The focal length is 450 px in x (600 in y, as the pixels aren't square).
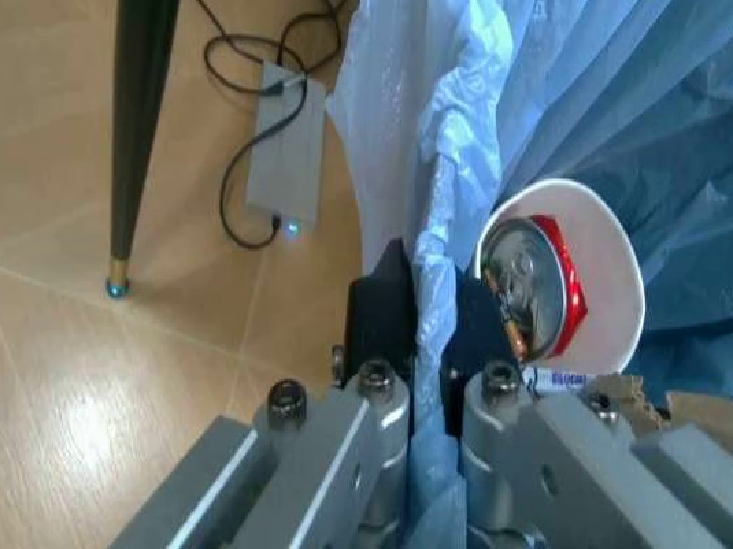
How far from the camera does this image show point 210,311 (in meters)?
0.74

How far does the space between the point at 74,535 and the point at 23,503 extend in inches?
2.78

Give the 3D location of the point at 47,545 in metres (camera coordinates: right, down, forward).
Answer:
(-0.416, 0.265, 0.584)

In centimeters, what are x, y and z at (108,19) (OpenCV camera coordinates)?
(-47.5, -35.3, 81.6)

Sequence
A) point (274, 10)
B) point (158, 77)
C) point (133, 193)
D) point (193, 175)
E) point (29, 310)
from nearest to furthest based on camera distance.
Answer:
point (158, 77) → point (133, 193) → point (29, 310) → point (193, 175) → point (274, 10)

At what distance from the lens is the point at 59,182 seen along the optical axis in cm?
70.9

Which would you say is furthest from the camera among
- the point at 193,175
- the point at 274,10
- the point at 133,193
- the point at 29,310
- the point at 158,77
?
the point at 274,10

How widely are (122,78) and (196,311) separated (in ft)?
1.20

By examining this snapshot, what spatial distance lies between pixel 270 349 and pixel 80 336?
28.2 centimetres

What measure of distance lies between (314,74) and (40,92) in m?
0.49

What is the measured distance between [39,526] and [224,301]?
1.084 feet

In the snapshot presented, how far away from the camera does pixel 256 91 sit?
0.89m

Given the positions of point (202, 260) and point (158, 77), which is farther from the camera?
point (202, 260)

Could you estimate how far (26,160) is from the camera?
27.58 inches

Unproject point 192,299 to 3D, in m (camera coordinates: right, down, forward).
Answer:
(-0.287, 0.031, 0.738)

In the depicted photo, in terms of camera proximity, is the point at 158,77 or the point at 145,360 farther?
the point at 145,360

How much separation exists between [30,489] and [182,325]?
248 mm

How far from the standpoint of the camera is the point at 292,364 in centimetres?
76.7

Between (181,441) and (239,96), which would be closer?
(181,441)

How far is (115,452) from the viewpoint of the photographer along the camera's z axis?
25.20 inches

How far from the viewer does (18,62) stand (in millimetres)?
737

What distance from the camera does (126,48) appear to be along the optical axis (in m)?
0.40

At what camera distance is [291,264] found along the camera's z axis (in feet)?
2.68
